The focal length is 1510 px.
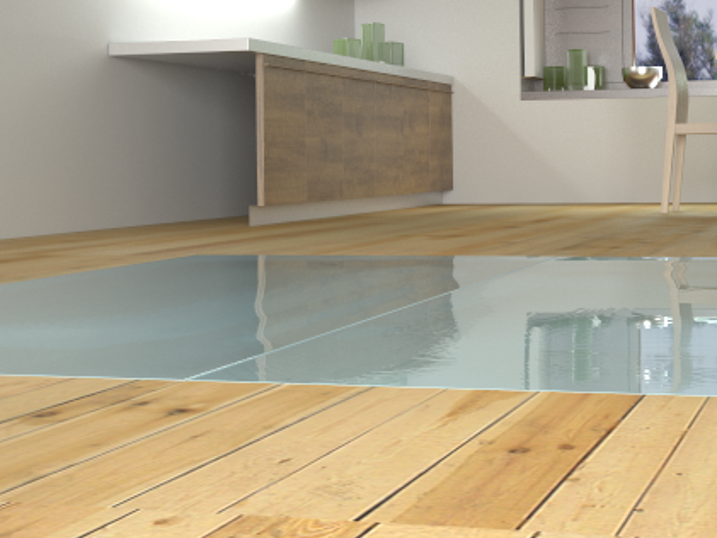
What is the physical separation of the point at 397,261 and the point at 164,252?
92 centimetres

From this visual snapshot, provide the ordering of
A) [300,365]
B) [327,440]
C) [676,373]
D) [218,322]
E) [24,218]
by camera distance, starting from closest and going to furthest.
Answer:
[327,440] → [676,373] → [300,365] → [218,322] → [24,218]

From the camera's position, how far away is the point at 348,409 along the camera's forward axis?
1.71 m

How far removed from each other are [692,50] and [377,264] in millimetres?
5848

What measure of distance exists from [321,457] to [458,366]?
2.02 ft

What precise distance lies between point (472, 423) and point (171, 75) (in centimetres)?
569

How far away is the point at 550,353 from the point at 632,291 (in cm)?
99

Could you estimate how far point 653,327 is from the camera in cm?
244

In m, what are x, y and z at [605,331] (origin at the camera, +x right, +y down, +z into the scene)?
(0.39, 0.10, 2.41)

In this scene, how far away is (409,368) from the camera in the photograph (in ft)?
6.64

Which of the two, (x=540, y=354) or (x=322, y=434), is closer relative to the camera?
(x=322, y=434)

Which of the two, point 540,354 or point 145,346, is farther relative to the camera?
point 145,346

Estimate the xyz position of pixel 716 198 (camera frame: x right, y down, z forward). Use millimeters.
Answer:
(2135, -418, 8934)

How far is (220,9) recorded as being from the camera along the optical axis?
7.61 meters

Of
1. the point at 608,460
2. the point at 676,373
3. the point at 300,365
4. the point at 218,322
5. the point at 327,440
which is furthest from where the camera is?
the point at 218,322

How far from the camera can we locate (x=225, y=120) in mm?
7703

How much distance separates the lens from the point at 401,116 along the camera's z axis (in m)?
8.41

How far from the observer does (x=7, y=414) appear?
1.72 meters

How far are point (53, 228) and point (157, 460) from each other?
15.8ft

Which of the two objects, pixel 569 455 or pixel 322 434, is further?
pixel 322 434

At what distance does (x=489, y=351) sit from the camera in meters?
2.18

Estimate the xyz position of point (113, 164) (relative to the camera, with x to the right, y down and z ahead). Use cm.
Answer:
(-106, -46, 659)

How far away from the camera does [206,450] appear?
1489 millimetres
